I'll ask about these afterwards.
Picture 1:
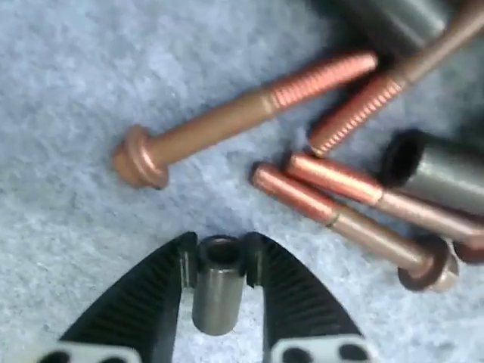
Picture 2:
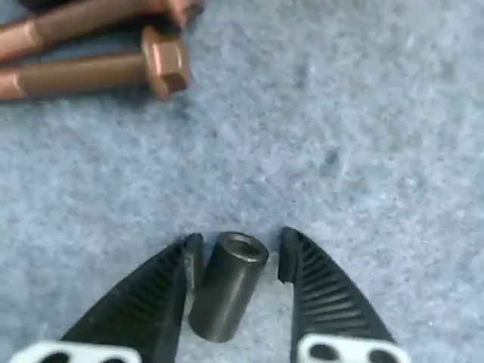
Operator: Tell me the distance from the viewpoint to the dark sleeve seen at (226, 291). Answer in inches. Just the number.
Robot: 4.2
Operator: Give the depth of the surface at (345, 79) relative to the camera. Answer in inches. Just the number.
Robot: 4.1
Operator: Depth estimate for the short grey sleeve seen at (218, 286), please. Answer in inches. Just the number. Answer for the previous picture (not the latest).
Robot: 4.4
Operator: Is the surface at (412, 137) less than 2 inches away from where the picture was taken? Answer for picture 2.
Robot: no
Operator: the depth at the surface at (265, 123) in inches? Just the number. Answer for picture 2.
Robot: 4.2
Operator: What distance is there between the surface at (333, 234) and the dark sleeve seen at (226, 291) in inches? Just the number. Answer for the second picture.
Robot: 1.7
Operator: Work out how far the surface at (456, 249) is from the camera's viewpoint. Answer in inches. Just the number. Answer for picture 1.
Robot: 4.9
